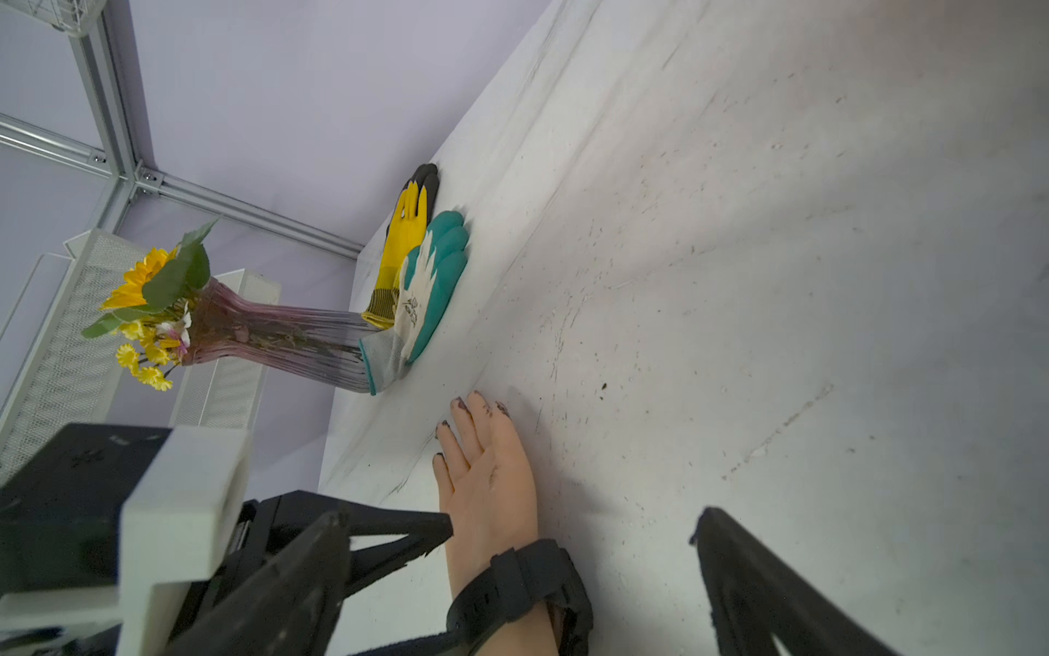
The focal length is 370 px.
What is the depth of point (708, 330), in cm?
17.7
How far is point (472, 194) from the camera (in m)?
0.421
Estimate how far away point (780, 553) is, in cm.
13.8
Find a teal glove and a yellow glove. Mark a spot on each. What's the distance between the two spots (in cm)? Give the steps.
Teal glove: pixel (435, 263), depth ≈ 40.0 cm
Yellow glove: pixel (413, 212), depth ≈ 51.3 cm
Offset across the image ≈ 9.9 cm
Depth offset = 51.3 − 40.0 = 11.3 cm
Distance = √(offset across the image² + depth offset²) = √(9.9² + 11.3²) = 15.0 cm
